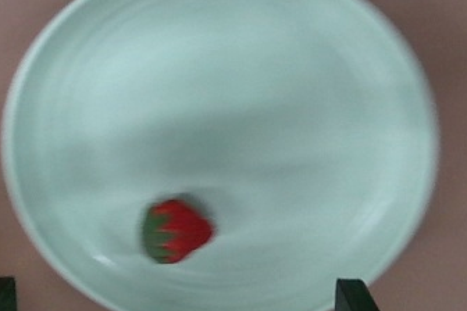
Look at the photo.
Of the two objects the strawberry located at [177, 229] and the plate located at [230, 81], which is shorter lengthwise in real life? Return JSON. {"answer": "strawberry"}
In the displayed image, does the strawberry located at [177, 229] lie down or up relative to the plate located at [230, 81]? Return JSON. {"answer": "down"}
